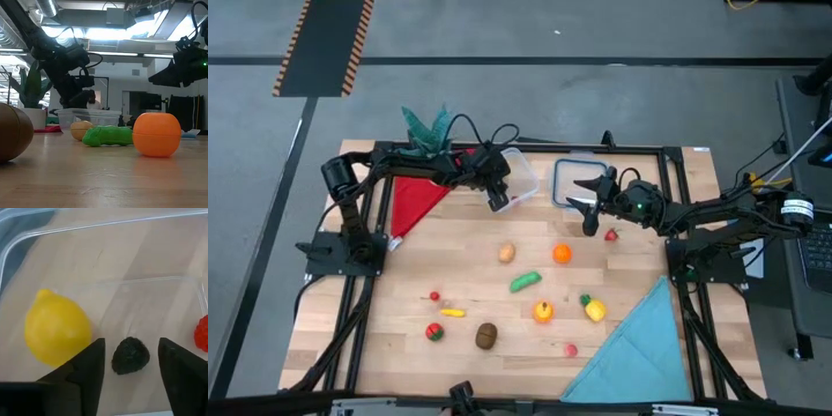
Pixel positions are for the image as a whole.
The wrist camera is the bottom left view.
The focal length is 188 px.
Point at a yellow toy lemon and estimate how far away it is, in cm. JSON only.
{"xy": [57, 329], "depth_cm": 11.1}
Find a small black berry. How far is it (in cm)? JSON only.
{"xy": [130, 355], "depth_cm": 12.5}
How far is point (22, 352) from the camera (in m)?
0.151
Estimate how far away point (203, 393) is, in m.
0.061
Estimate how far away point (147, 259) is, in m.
0.166
